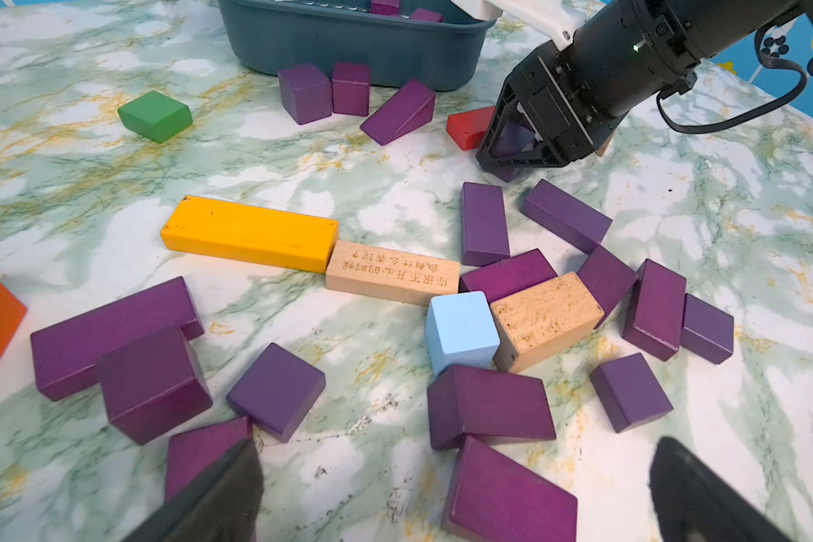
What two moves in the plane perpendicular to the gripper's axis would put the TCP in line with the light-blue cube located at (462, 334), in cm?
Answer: 0.7 cm to the right, then 4.3 cm down
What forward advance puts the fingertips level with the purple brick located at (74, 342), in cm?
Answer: Approx. 7.5 cm
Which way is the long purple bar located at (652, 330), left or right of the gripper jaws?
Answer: Right
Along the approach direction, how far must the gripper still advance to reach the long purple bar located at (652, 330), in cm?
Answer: Approx. 12.5 cm
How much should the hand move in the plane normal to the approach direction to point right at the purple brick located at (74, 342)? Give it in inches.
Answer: 6.5 in to the left, then 1.3 in down
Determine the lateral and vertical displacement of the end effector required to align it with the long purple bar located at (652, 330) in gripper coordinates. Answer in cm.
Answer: 12.2 cm to the right, then 6.8 cm down
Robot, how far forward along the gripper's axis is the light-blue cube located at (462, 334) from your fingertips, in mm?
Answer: Approx. 91 mm
